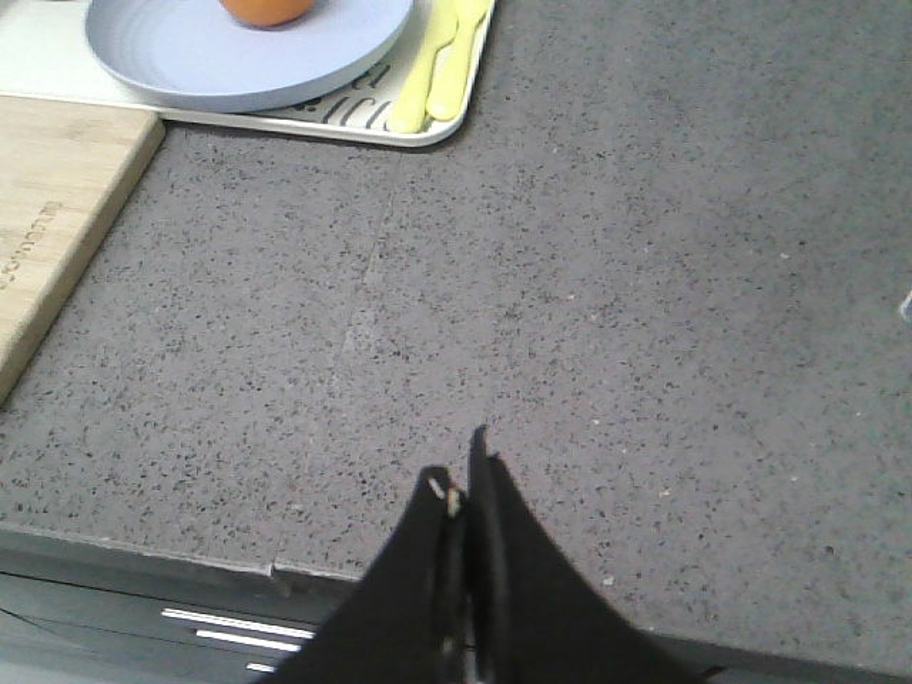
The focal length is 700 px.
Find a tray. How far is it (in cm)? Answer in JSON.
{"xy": [49, 63], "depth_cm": 49.7}
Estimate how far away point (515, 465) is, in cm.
32.0
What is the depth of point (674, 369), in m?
0.35
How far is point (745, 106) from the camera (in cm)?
45.7
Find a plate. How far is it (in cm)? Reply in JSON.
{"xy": [185, 53], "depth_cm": 49.9}
